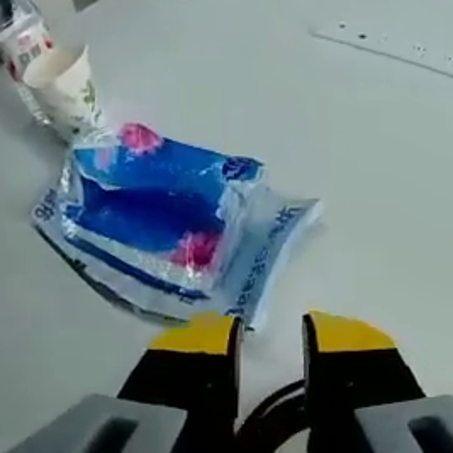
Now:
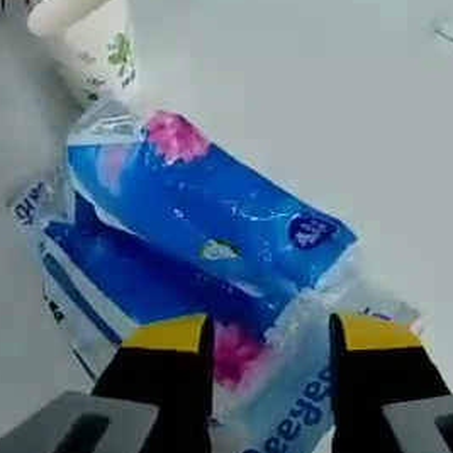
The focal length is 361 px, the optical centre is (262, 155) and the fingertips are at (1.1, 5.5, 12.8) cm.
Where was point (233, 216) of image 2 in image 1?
[188, 175]
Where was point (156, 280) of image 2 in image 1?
[147, 220]
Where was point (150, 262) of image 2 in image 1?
[140, 208]
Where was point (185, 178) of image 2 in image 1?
[153, 159]
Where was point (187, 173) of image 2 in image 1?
[153, 157]
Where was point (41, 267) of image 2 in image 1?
[63, 242]
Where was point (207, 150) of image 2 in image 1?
[162, 142]
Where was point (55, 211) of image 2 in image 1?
[69, 199]
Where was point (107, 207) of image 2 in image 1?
[107, 181]
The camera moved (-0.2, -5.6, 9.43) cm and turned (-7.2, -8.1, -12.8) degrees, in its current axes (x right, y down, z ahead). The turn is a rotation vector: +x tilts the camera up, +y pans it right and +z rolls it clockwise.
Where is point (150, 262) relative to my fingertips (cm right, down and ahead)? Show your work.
In image 1: (140, 208)
Lens distortion: significant, but it mostly cancels in the depth
With the camera's turn undone = (140, 208) rotated by (7.2, 8.1, 12.8) degrees = (192, 140)
Shift in y = 140 - 262 = -122 px
Pixels from centre = 140 - 155 = -15 px
Depth = (focal length * move down - pixels from centre * move ahead) / shift = (361 * (-5.6) - (-15) * 9.43) / (-122) = (-2021.6 - (-141.45)) / (-122) = -1880.15 / (-122) = 15.4 cm
Right of the camera ≈ -5.1 cm
Down from the camera ≈ 4.9 cm
Offset = (right, down, depth) - fingertips = (-5.1, 4.9, 15.4) - (1.1, 5.5, 12.8) = (-6.2, -0.6, 2.6) cm
Between the fingers? no
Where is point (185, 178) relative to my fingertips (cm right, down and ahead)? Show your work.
In image 1: (153, 159)
Lens distortion: small
With the camera's turn undone = (153, 159) rotated by (7.2, 8.1, 12.8) degrees = (212, 96)
Shift in y = 96 - 178 = -82 px
Pixels from centre = 96 - 155 = -59 px
Depth = (focal length * move down - pixels from centre * move ahead) / shift = (361 * (-5.6) - (-59) * 9.43) / (-82) = (-2021.6 - (-556.37)) / (-82) = -1465.23 / (-82) = 17.9 cm
Right of the camera = (x - centre x) * depth / focal length = (185 - 262) * 17.9 / 361 = -3.8 cm
Down from the camera = (y - centre y) * depth / focal length = (178 - 155) * 17.9 / 361 = 1.1 cm
Offset = (right, down, depth) - fingertips = (-3.8, 1.1, 17.9) - (1.1, 5.5, 12.8) = (-4.9, -4.4, 5.1) cm
Between the fingers? no
